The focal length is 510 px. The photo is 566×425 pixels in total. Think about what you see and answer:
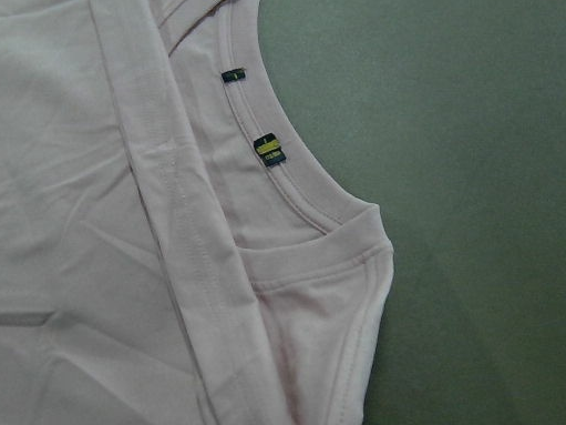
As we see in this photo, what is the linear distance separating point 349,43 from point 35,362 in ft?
0.741

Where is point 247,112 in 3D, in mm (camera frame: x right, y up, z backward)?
(-19, 53, -272)

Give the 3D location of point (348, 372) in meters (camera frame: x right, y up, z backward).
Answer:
(0.024, -0.059, -0.189)

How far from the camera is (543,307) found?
0.230 meters

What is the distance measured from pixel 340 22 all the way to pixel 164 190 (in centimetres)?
13.8

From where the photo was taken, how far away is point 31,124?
273mm

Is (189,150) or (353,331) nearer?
(353,331)

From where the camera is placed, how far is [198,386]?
0.721 ft

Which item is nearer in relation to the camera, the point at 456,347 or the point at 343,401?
the point at 343,401

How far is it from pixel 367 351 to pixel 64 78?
21.7cm

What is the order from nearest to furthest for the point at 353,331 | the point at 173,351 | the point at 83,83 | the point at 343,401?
the point at 343,401 < the point at 353,331 < the point at 173,351 < the point at 83,83

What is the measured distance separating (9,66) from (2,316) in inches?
5.64

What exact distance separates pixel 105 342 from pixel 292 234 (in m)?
0.099

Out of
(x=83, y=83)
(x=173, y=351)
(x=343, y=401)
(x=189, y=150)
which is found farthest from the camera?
(x=83, y=83)

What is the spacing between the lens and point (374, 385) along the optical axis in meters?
0.220

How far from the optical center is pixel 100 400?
0.220 meters

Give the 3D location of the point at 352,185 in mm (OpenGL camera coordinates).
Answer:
(34, 13, -254)

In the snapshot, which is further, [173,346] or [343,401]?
[173,346]

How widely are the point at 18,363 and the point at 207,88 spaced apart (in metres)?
0.164

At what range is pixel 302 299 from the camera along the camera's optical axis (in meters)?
0.226

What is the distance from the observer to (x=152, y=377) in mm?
223

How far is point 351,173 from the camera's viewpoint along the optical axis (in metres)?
0.257

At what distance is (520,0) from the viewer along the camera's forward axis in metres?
0.294
